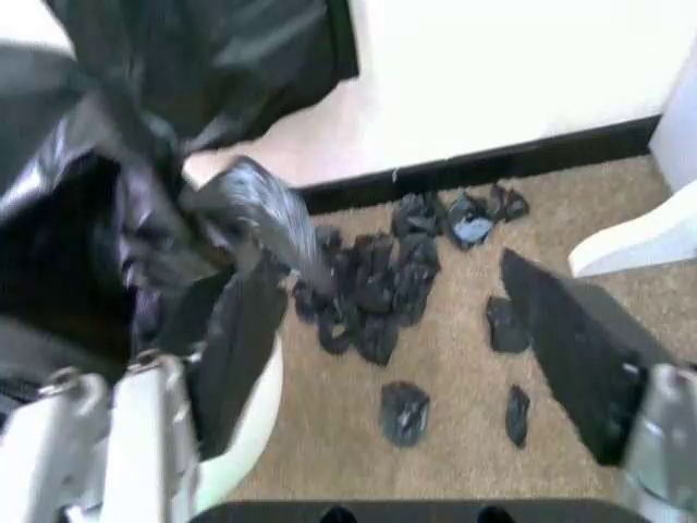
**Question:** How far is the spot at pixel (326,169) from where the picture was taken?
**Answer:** Around 21.8 inches

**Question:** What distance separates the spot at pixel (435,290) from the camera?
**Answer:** Around 20.4 inches

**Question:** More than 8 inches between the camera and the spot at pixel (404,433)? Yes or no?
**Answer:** Yes

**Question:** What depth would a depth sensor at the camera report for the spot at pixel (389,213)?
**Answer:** Around 23.1 inches

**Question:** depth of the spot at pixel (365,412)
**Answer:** Around 18.6 inches

